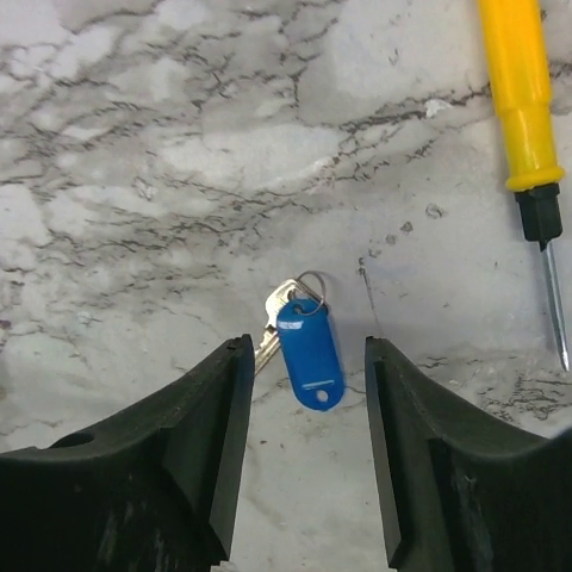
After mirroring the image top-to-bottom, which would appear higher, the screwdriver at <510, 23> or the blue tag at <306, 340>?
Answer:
the blue tag
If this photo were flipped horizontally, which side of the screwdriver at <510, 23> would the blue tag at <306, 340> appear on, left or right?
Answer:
right
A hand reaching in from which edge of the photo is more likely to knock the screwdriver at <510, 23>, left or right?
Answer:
right
